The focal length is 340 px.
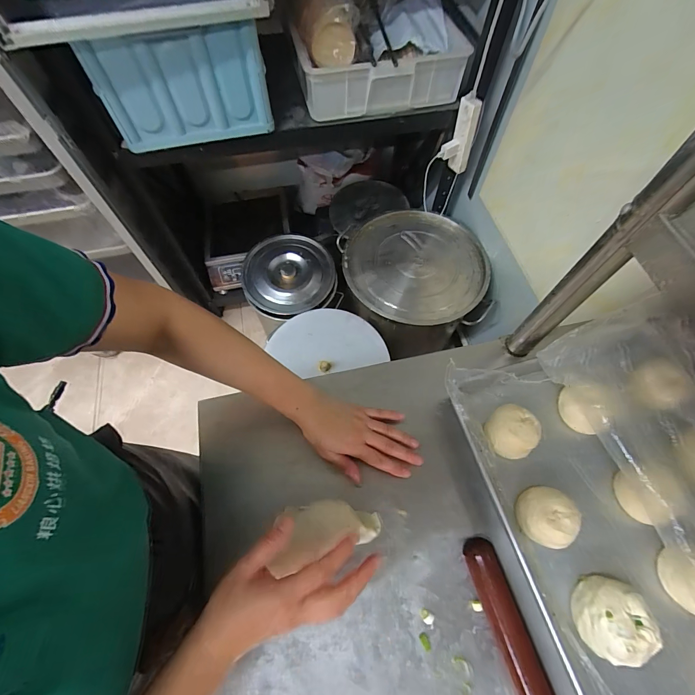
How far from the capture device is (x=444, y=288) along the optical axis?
110.1 centimetres

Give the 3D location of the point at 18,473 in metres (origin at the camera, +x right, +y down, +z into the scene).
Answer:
(-0.174, 0.067, 0.182)

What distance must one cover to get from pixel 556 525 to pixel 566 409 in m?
0.167

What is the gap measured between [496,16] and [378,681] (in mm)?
1151

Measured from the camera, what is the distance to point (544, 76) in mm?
762

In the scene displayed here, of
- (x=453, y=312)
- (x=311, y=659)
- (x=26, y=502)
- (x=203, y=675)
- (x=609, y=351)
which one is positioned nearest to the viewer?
(x=26, y=502)

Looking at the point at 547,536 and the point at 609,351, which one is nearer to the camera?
the point at 547,536

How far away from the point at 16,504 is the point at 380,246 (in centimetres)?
111.0

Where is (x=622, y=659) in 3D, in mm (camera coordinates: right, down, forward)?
(290, 330, 364)

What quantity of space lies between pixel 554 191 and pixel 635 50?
0.270 m

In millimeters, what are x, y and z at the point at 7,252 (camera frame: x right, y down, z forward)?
(-214, -60, 217)

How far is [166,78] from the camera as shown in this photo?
0.759 m

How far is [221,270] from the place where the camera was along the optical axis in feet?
4.672

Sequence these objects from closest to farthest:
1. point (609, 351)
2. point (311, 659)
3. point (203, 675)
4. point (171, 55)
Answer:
1. point (203, 675)
2. point (311, 659)
3. point (609, 351)
4. point (171, 55)

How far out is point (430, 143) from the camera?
48.10 inches

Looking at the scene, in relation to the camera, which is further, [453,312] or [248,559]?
[453,312]

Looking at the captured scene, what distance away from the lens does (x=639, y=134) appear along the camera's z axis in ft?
2.111

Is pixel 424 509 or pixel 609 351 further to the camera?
pixel 609 351

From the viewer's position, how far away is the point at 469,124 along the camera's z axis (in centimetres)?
92.1

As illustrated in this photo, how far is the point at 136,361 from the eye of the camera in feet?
4.970

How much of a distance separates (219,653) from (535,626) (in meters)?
0.361

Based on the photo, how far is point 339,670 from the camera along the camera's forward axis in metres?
0.391

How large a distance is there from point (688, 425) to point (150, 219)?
52.00 inches
